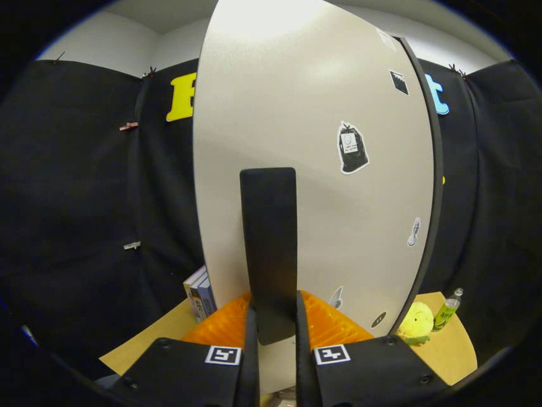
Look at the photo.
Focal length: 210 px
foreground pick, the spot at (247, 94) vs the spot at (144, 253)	spot at (247, 94)
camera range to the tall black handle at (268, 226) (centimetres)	11.1
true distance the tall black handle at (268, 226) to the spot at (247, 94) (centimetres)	10.1
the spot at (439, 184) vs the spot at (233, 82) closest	spot at (233, 82)
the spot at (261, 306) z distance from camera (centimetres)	11.5
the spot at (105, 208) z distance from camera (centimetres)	67.7
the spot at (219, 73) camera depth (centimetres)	11.3
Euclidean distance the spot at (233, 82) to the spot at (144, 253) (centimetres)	99.0
